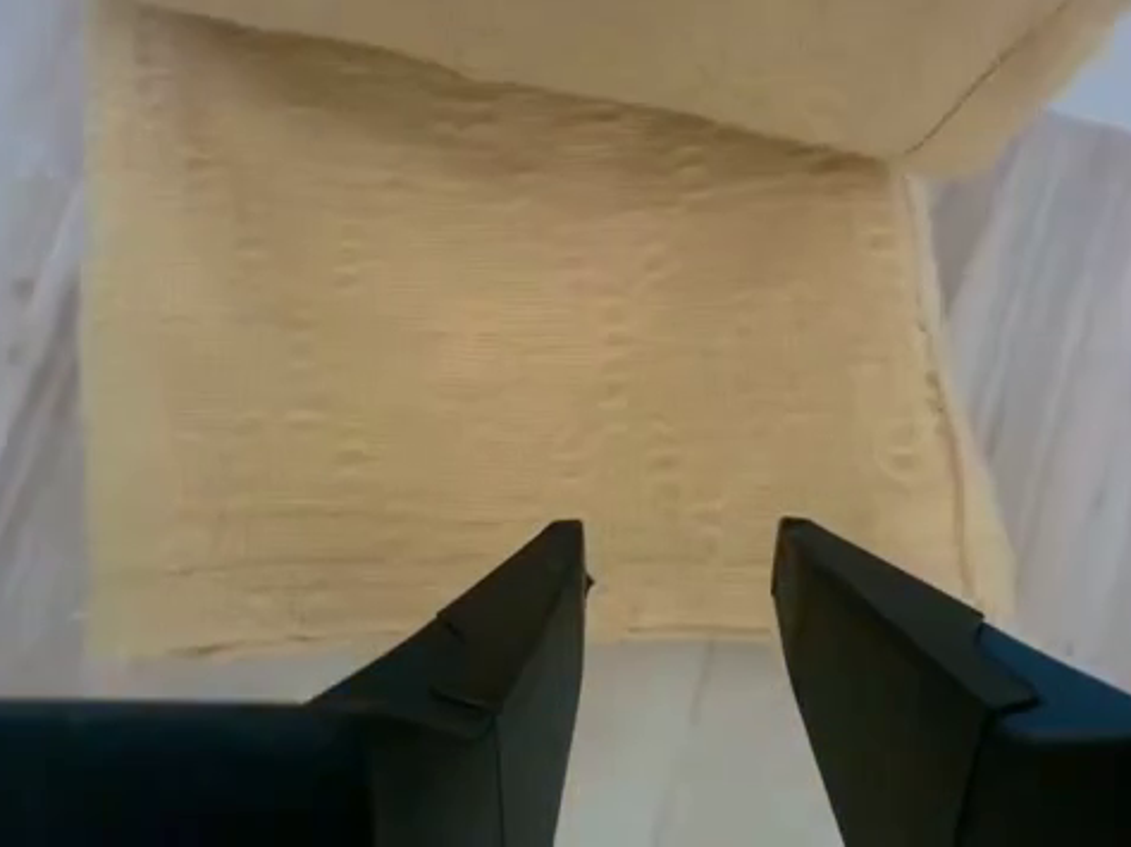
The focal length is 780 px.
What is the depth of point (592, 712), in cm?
17.3
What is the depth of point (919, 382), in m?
0.179
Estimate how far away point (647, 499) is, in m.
0.175
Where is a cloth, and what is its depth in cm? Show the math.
Location: (487, 308)
Endpoints: (84, 324), (934, 305)
Size in the image = √((934 − 84)² + (324 − 305)²) = 850 px
Actual size ≈ 19.6 cm
Depth = focal length × actual size / size in the image = 780 × 19.6 / 850 = 18.0 cm
